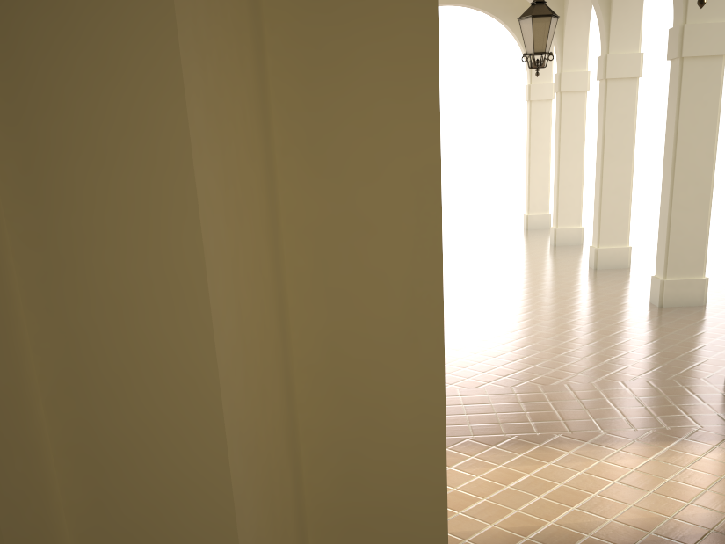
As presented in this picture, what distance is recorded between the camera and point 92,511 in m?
1.31

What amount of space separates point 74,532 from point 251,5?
1.26 m

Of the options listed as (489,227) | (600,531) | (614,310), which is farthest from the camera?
(489,227)

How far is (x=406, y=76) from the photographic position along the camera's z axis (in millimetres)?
2167

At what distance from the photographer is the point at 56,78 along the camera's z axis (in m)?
1.20

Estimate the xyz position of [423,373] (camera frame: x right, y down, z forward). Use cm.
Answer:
(18, 30, 229)

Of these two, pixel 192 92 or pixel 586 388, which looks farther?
pixel 586 388

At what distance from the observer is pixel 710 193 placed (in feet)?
38.7

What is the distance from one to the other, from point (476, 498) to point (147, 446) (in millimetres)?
4795

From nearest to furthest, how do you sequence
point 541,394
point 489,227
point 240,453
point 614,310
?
1. point 240,453
2. point 541,394
3. point 614,310
4. point 489,227

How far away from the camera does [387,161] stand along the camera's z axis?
2200 mm

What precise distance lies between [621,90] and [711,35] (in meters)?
3.90

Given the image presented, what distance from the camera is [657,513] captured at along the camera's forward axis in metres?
5.29

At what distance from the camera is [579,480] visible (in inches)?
233

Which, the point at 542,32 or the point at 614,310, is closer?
the point at 542,32

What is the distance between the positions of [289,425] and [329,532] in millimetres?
503

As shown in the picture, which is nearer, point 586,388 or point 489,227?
point 586,388

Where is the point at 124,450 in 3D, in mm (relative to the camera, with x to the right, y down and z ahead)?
(-409, 303, 1295)

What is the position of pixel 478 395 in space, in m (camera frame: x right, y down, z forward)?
(1.25, 1.32, 8.21)

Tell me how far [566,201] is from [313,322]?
1804 centimetres

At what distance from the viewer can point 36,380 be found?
1.27 metres

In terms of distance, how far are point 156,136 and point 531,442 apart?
20.0ft

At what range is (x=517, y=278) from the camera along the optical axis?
1529cm
